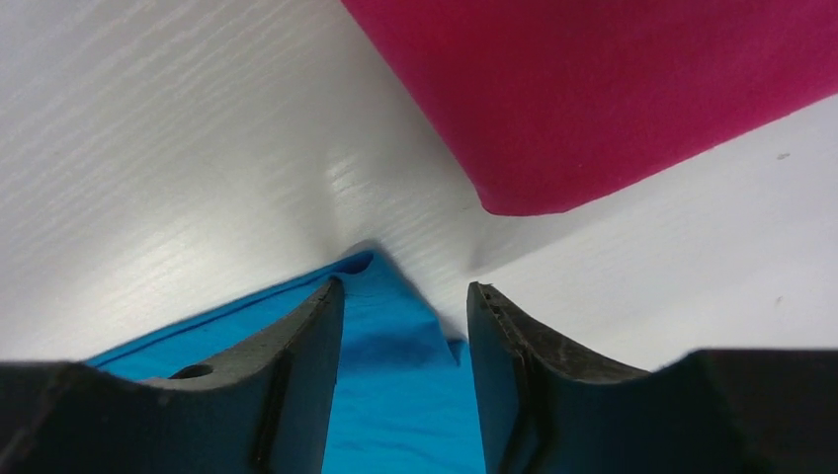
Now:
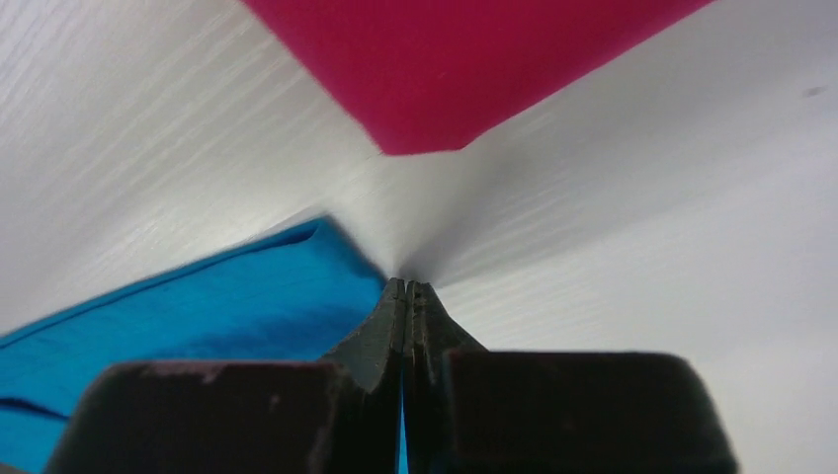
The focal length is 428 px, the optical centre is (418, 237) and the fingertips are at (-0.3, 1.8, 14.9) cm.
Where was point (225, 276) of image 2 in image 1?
[279, 311]
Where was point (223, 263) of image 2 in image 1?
[271, 298]
